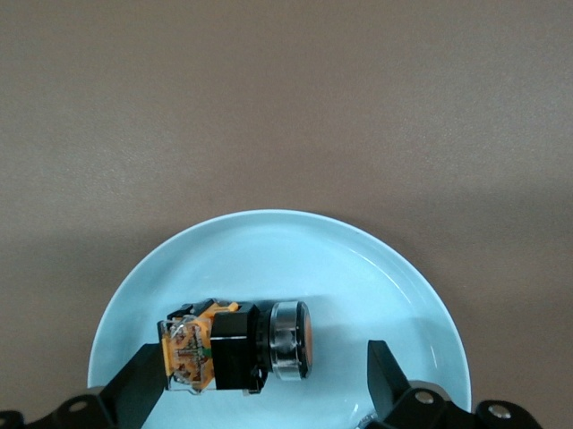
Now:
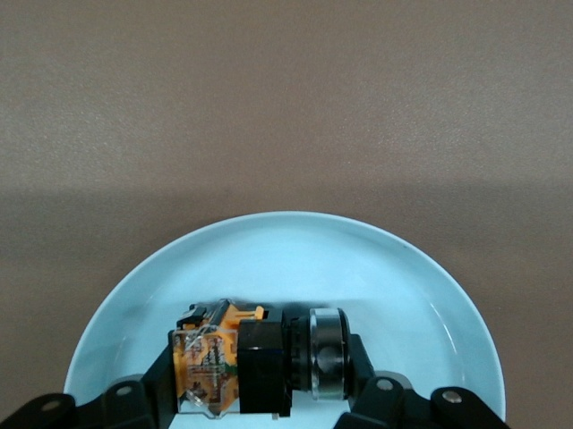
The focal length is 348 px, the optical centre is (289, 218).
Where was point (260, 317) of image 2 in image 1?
[232, 310]
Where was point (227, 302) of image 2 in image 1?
[212, 300]
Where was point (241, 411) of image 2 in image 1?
[217, 388]
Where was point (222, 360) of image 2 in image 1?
[200, 344]
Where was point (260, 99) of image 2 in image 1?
[231, 121]
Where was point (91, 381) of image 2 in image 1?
[106, 366]
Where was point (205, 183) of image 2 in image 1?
[192, 196]
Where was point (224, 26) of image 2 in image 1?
[198, 64]
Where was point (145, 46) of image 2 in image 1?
[138, 89]
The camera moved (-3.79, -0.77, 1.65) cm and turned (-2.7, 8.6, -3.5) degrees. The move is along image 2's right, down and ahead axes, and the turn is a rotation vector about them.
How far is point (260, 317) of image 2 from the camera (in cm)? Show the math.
Same point in image 1: (232, 310)
Lens distortion: small
Corrected for the turn = (232, 310) rotated by (2.7, -8.6, 3.5) degrees = (172, 290)
Shift in x = 172 - 260 = -88 px
Pixels from centre = 172 - 289 = -117 px
Depth = (focal length * move right - pixels from centre * move ahead) / shift = (348 * (-3.79) - (-117) * 1.65) / (-88) = (-1318.92 - (-193.05)) / (-88) = -1125.87 / (-88) = 12.8 cm
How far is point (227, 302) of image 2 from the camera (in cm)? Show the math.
Same point in image 1: (212, 300)
Lens distortion: small
Corrected for the turn = (212, 300) rotated by (2.7, -8.6, 3.5) degrees = (151, 280)
Shift in x = 151 - 227 = -76 px
Pixels from centre = 151 - 289 = -138 px
Depth = (focal length * move right - pixels from centre * move ahead) / shift = (348 * (-3.79) - (-138) * 1.65) / (-76) = (-1318.92 - (-227.7)) / (-76) = -1091.22 / (-76) = 14.4 cm
